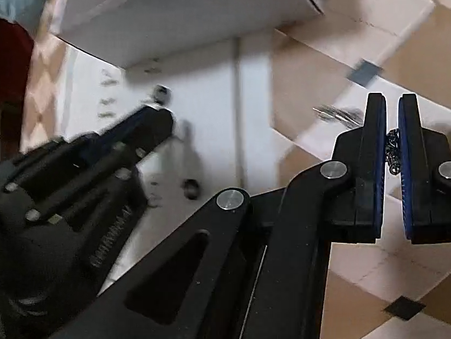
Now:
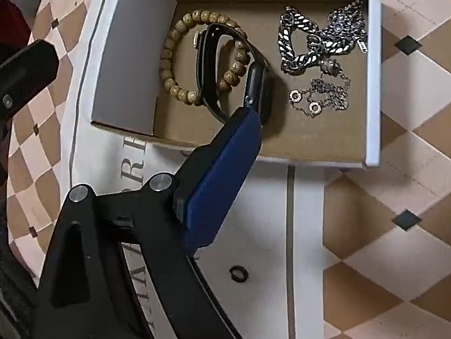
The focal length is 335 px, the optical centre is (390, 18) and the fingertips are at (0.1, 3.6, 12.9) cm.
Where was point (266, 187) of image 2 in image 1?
[215, 74]
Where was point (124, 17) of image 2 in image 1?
out of view
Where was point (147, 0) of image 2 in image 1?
out of view
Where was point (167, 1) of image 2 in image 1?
out of view
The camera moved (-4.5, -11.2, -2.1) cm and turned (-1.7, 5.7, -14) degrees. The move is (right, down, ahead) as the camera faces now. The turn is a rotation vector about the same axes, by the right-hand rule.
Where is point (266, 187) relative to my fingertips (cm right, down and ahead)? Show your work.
In image 1: (215, 74)
Lens distortion: too large to triangulate
Estimated depth ≈ 19.2 cm
Right of the camera ≈ -8.2 cm
Down from the camera ≈ 11.2 cm
Offset = (right, down, depth) - fingertips = (-8.2, 11.2, 19.2) - (0.1, 3.6, 12.9) = (-8.3, 7.6, 6.3) cm
Between the fingers? no
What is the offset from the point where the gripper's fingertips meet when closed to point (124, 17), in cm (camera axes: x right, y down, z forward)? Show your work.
In image 1: out of view, so can't triangulate
Estimated depth ≈ 17.5 cm
Right of the camera ≈ -18.1 cm
Down from the camera ≈ -0.1 cm
Offset = (right, down, depth) - fingertips = (-18.1, -0.1, 17.5) - (0.1, 3.6, 12.9) = (-18.2, -3.7, 4.6) cm
Between the fingers? no
